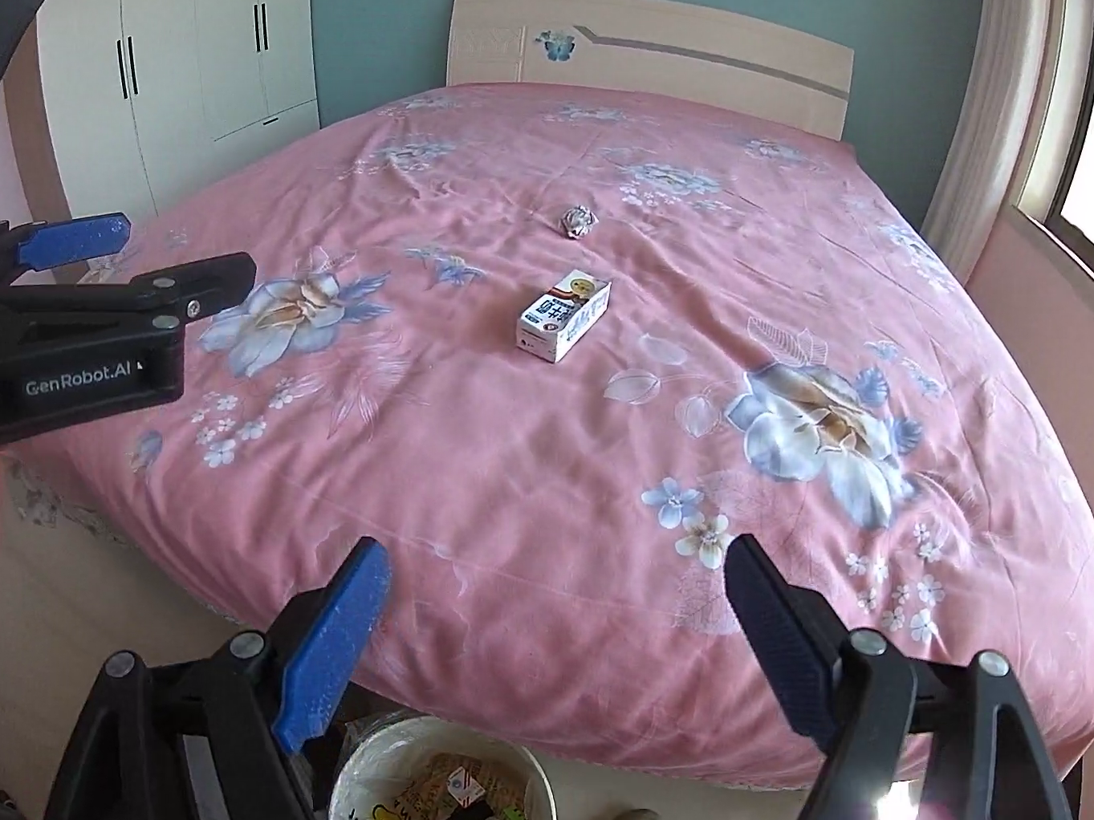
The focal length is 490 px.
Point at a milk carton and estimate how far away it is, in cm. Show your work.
Position in the image: (564, 315)
Opposite edges: (541, 295), (584, 334)
Span in pixels = √((584 − 541)² + (334 − 295)²) = 58 px
Physical span ≈ 6.0 cm
Depth = focal length × physical span / span in pixels = 490 × 6.0 / 58 = 50.7 cm
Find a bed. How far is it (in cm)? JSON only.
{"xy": [560, 413], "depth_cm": 42.1}
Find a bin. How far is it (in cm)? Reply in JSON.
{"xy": [445, 813], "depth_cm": 52.9}
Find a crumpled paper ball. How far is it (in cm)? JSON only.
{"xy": [577, 220], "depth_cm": 66.6}
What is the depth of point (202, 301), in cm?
11.3
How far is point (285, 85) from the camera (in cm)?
183.3
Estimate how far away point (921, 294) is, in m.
0.67
